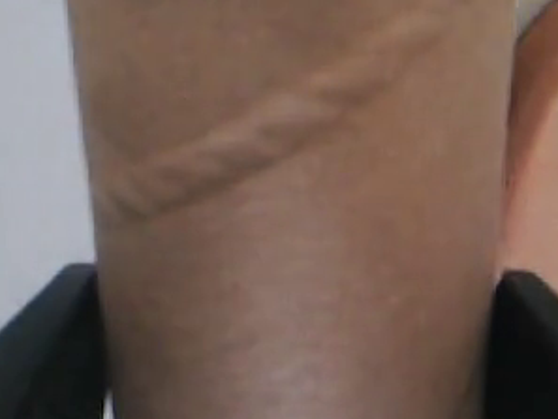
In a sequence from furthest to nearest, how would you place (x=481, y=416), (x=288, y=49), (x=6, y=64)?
(x=6, y=64)
(x=481, y=416)
(x=288, y=49)

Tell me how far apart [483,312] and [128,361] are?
0.041 m

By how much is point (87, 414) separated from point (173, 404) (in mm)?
10

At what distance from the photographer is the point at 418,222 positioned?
0.095 meters

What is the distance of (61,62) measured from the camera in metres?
0.203

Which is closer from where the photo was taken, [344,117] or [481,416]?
[344,117]

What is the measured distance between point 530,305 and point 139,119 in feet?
0.164

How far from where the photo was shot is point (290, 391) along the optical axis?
0.099 m

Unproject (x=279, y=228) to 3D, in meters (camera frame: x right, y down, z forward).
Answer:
(0.000, 0.002, 0.091)

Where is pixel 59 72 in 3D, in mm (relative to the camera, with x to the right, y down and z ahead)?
(-49, -30, 204)

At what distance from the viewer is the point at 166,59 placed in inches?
3.36

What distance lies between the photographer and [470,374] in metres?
0.112

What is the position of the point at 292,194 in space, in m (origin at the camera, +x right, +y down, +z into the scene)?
(0.001, -0.001, 0.089)

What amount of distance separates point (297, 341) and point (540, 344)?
2.6 cm

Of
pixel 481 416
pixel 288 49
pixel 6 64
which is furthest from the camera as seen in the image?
pixel 6 64

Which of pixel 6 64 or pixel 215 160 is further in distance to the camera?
pixel 6 64

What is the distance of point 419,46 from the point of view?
0.283ft

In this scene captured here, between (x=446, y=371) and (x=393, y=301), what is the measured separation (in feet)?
0.046

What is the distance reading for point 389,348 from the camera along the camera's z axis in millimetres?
100

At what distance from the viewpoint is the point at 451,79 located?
0.091m

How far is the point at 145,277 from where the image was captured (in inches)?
3.91

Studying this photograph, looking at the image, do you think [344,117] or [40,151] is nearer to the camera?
[344,117]
